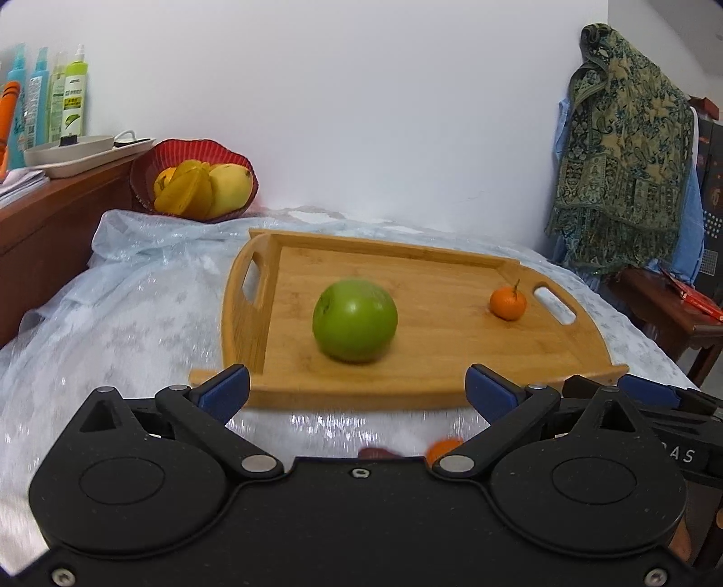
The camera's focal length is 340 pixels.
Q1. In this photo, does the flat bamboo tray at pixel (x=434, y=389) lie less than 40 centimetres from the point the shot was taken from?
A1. yes

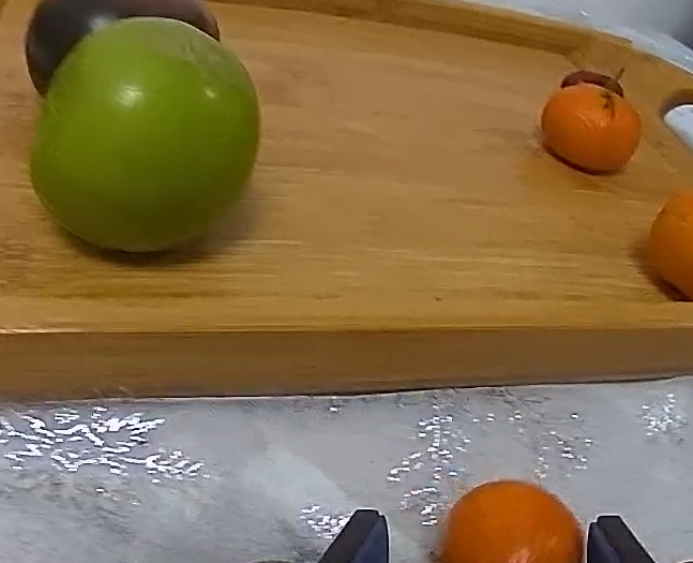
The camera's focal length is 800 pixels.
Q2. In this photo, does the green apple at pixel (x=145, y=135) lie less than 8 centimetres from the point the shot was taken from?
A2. no

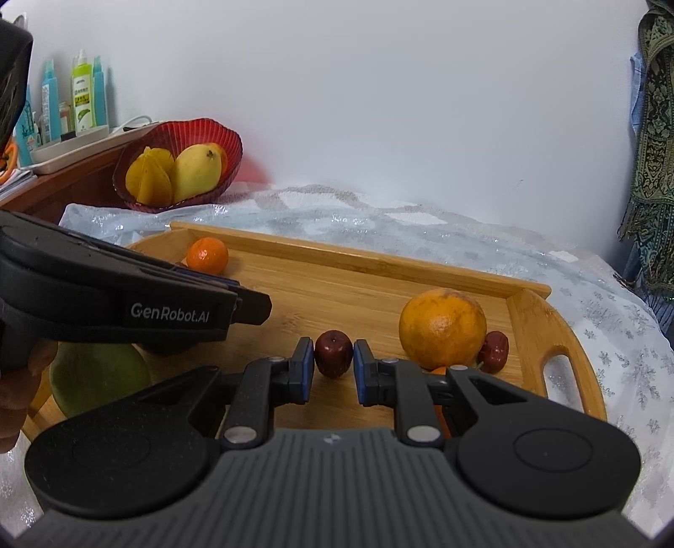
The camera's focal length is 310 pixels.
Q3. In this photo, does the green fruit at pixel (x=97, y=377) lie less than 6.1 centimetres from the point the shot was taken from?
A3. no

